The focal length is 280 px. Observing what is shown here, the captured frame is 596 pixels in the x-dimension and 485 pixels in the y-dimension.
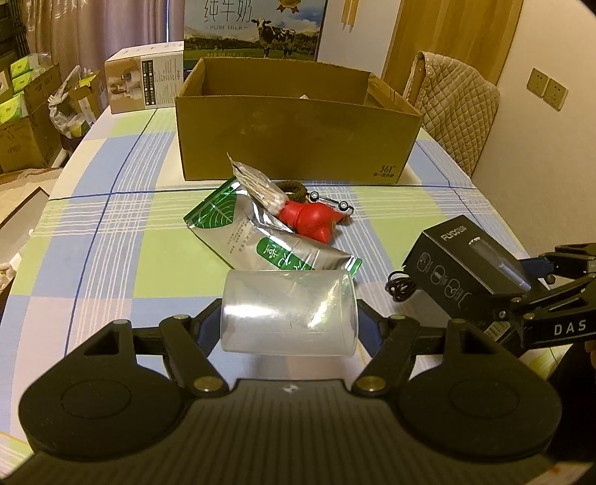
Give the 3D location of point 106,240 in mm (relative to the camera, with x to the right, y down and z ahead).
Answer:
(-221, 5, 281)

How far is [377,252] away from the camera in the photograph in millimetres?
325

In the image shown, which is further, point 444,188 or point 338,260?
point 444,188

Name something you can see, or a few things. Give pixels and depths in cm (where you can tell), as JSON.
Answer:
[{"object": "coiled black cord", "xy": [400, 287]}, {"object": "red rounded plastic toy", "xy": [311, 220], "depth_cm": 29.8}, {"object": "brown fuzzy ring", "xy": [294, 188]}, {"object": "small white toy car", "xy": [331, 203], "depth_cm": 33.7}, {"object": "quilted beige chair cover", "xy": [458, 111], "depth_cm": 74.6}, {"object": "open brown cardboard carton", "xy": [298, 146], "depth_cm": 34.9}]

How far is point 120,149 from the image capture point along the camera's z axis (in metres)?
0.40

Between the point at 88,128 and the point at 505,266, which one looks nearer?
the point at 505,266

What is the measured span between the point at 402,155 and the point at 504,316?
0.30m

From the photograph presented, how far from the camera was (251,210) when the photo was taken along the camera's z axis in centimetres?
29.6

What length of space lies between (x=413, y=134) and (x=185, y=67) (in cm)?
44.5

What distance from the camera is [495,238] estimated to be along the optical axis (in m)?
0.38

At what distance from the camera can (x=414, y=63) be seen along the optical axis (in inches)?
25.98

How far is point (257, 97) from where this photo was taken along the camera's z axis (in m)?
0.29

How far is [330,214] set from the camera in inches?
11.95

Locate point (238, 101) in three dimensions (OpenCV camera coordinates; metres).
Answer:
(-0.060, -0.155, 0.289)

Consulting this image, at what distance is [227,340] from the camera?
0.13 m

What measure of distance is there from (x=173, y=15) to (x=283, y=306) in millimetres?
1581

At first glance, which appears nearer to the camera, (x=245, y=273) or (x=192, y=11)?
(x=245, y=273)

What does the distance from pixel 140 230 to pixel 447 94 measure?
0.90m
